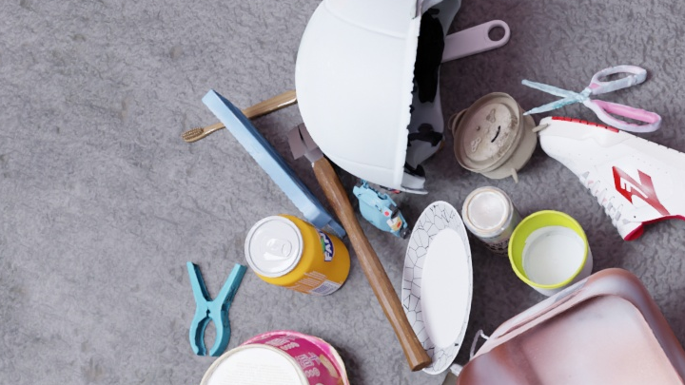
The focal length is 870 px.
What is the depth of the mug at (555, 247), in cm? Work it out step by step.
Edges: (548, 209), (548, 296)
Actual size across the line of sight: about 9.4 cm
Size in pixels = 296 - 209 = 87 px
Depth = focal length * actual size / size in pixels = 870 * 9.4 / 87 = 94.0 cm
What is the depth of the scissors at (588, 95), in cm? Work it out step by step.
Edges: (523, 85), (647, 71)
Actual size across the line of sight: about 13.7 cm
Size in pixels = sqrt((647 - 523)^2 + (85 - 71)^2) = 125 px
Depth = focal length * actual size / size in pixels = 870 * 13.7 / 125 = 95.4 cm
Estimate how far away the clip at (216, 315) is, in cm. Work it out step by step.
Edges: (198, 267), (195, 354)
Actual size across the line of sight: about 10.9 cm
Size in pixels = sqrt((198 - 195)^2 + (354 - 267)^2) = 87 px
Depth = focal length * actual size / size in pixels = 870 * 10.9 / 87 = 109.0 cm
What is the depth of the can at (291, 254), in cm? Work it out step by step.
Edges: (245, 239), (350, 269)
Actual size across the line of sight: about 12.6 cm
Size in pixels = sqrt((350 - 245)^2 + (269 - 239)^2) = 109 px
Depth = focal length * actual size / size in pixels = 870 * 12.6 / 109 = 100.6 cm
